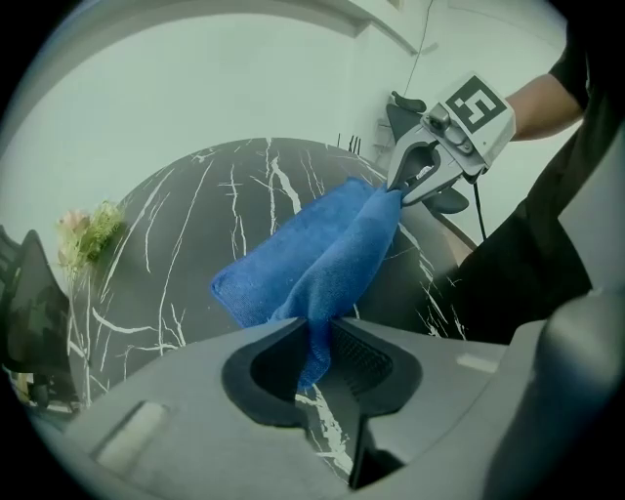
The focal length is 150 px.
The estimated depth of the surface at <288, 246> from the camera is 170mm.
The distance between the lens and the surface at <236, 224> is 188mm.
The estimated depth of the surface at <420, 159> from the camera is 183mm.
